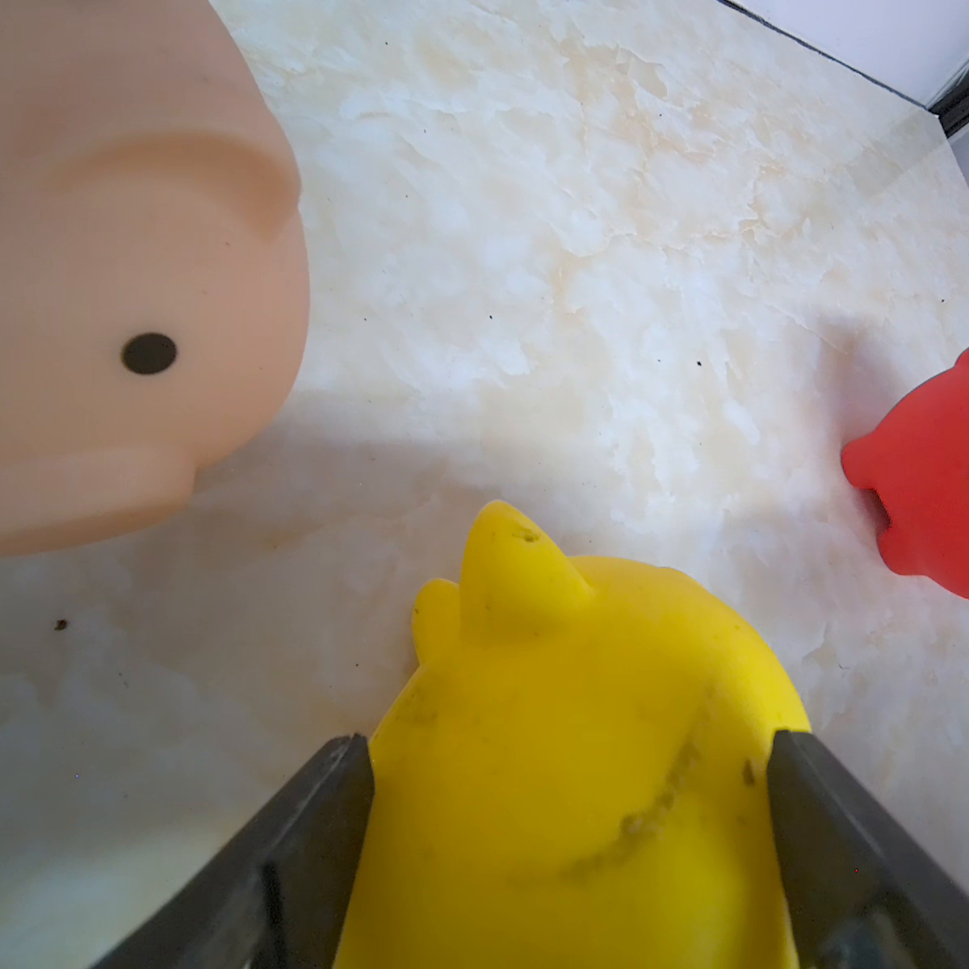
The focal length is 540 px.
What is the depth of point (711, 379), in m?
0.27
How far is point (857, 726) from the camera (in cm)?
25.4
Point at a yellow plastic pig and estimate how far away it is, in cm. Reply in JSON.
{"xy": [569, 842], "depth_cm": 8.1}
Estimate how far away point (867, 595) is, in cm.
28.4
